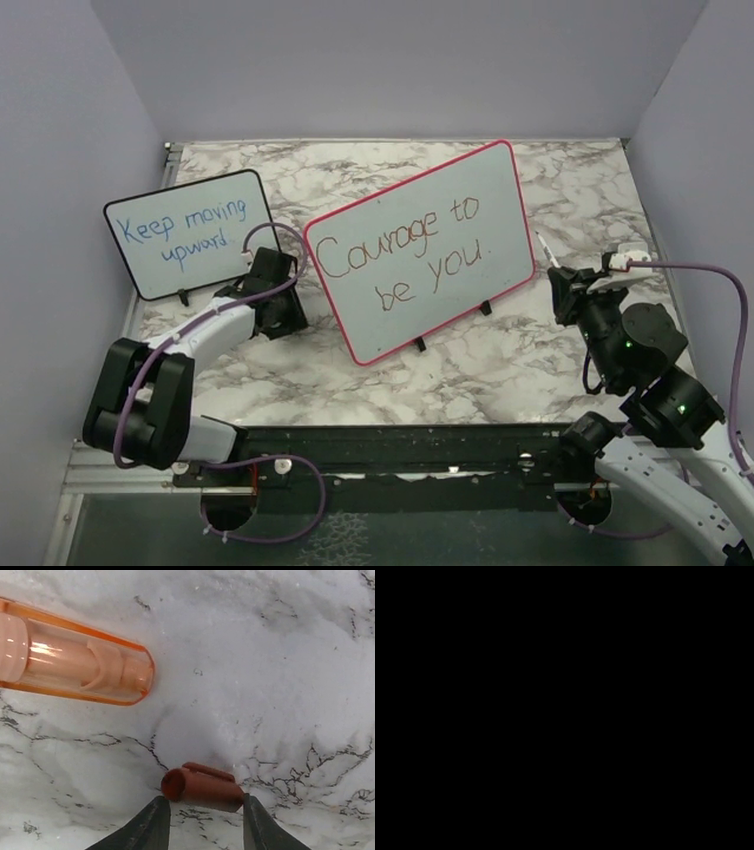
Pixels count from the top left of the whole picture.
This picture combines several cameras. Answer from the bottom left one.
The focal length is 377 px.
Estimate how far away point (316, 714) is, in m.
0.151
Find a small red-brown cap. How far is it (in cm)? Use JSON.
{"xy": [202, 785], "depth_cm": 13.9}
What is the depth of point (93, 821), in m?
0.147
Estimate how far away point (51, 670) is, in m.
0.109
